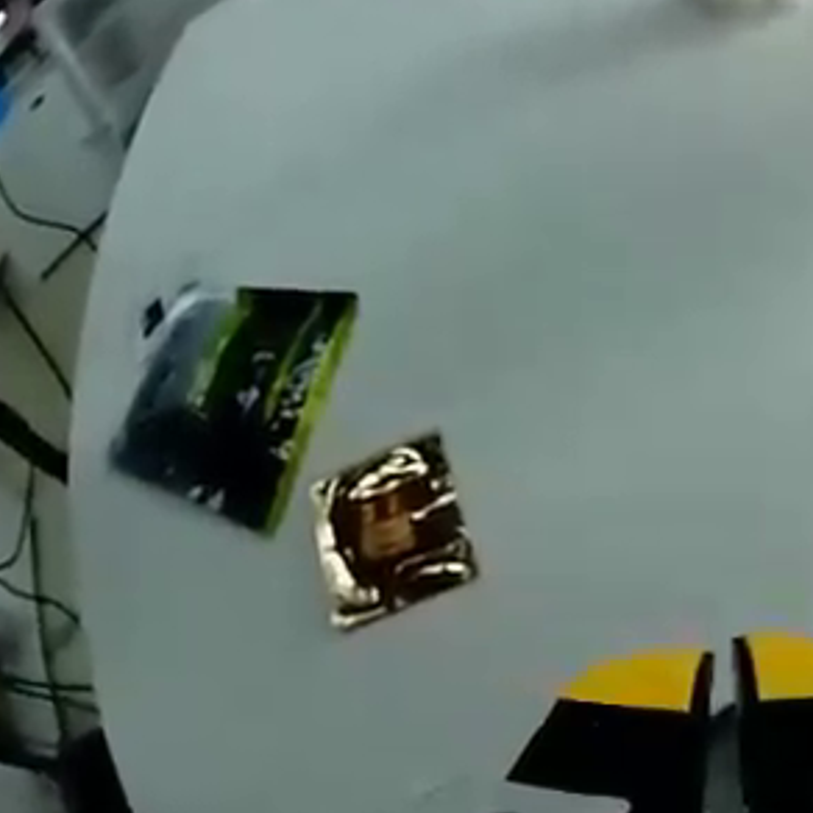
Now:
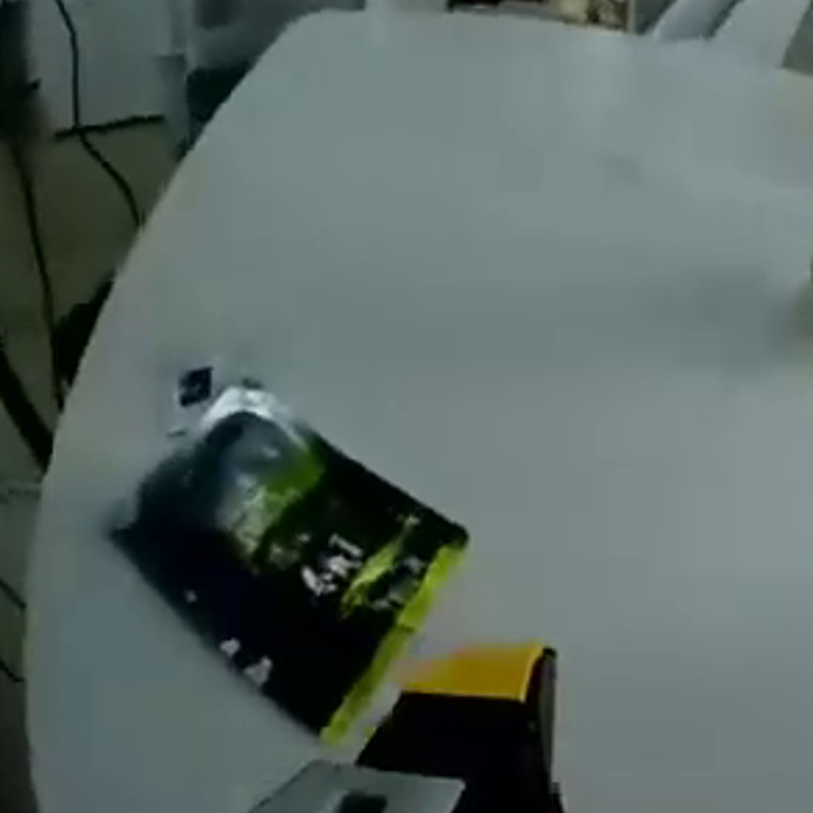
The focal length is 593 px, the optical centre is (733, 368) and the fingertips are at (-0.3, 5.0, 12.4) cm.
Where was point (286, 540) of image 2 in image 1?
[223, 380]
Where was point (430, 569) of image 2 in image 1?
[332, 338]
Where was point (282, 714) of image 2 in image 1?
[237, 525]
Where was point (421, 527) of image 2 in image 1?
[323, 310]
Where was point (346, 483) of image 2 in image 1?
[266, 309]
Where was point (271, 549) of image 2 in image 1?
[214, 394]
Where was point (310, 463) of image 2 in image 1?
[237, 310]
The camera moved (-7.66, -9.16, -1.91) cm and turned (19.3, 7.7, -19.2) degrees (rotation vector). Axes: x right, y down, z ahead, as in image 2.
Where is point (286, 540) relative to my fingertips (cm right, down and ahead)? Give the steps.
In image 1: (223, 380)
Lens distortion: too large to triangulate
Estimated depth ≈ 19.3 cm
Right of the camera ≈ -19.2 cm
Down from the camera ≈ 7.4 cm
From the fingertips = (right, down, depth) - fingertips = (-19.2, 7.4, 19.3) - (-0.3, 5.0, 12.4) = (-18.9, 2.4, 6.9) cm
Would closing now pinch that exact spot? no
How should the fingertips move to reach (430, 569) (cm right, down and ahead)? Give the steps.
In image 1: (332, 338)
Lens distortion: too large to triangulate
Estimated depth ≈ 21.7 cm
Right of the camera ≈ -12.8 cm
Down from the camera ≈ 8.5 cm
From the fingertips = (right, down, depth) - fingertips = (-12.8, 8.5, 21.7) - (-0.3, 5.0, 12.4) = (-12.5, 3.5, 9.3) cm
Would closing now pinch that exact spot? no
